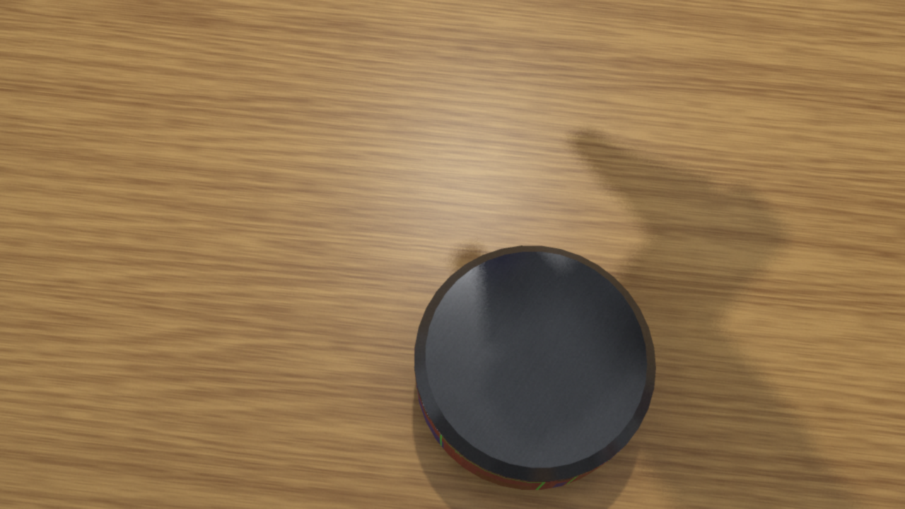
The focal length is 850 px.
Depth estimate for the can located at x=533, y=367, please. Answer in centimeters. Just the number.
Answer: 29.3
For point x=623, y=198 and point x=570, y=471, which is farther from the camera?
Answer: point x=623, y=198
What's the camera's distance to point x=42, y=142? Answer in centimeters. Just the number.
Answer: 36.2
How far into the scene is point x=530, y=246, counting from the camera? Answer in centimeters. Just the number.
Answer: 31.3
Point x=172, y=474 is how far from point x=42, y=142? Answer in centimeters. Just the number.
Answer: 15.5
What's the camera's distance to point x=485, y=390? Answer in centimeters. Just the number.
Answer: 29.0
Is point x=172, y=474 less than 20 cm from the camera? Reply YES or NO.
Answer: NO
Depth reading at point x=865, y=456? Answer in centimeters. Just the number.
Answer: 31.8
